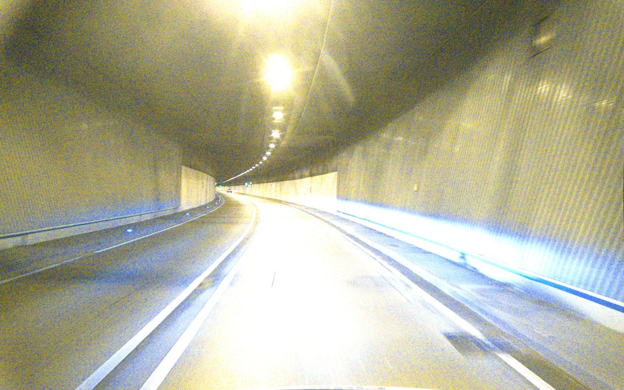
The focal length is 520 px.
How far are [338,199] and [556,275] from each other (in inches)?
989

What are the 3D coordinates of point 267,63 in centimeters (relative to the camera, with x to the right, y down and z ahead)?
(-139, -341, 1466)

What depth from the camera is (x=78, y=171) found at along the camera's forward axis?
14659 mm

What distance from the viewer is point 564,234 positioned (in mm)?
6634

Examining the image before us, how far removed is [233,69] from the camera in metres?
14.9

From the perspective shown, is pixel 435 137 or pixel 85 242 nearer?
pixel 435 137

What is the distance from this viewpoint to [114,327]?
5935mm

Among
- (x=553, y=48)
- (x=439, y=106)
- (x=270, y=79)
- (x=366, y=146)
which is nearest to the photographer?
(x=553, y=48)

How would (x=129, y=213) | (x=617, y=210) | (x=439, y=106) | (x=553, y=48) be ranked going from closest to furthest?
(x=617, y=210)
(x=553, y=48)
(x=439, y=106)
(x=129, y=213)

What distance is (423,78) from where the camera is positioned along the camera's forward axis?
14140 mm

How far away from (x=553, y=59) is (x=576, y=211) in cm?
207

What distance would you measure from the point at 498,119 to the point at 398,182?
7.95m

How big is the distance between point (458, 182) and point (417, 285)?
120 inches

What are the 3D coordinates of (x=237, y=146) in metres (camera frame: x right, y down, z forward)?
(-6.58, -3.53, 43.06)

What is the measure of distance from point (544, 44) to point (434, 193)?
5.74m

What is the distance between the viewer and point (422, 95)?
1424 cm

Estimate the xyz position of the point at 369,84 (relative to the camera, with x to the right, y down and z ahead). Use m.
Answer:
(1.66, -3.29, 16.80)

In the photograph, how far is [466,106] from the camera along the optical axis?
35.0 ft

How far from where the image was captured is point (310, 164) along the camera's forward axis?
49.7 m

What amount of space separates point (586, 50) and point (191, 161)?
3229 centimetres

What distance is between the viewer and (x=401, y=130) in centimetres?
1679

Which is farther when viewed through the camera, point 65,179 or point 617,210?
point 65,179

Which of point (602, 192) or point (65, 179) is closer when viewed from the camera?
point (602, 192)
